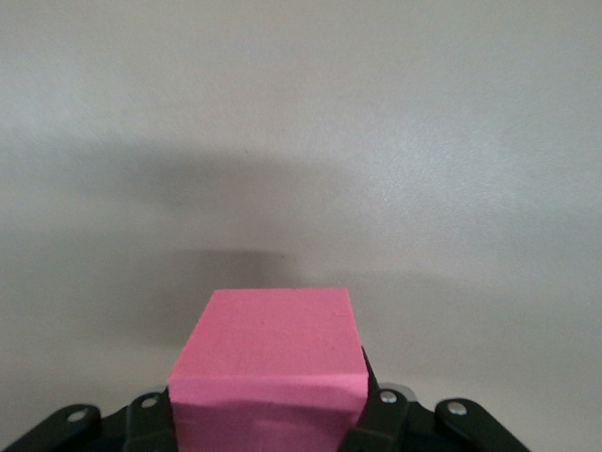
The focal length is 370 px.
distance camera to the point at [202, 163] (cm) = 23.8
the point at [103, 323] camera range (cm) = 25.9
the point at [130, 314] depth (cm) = 25.7
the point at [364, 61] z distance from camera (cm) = 22.5
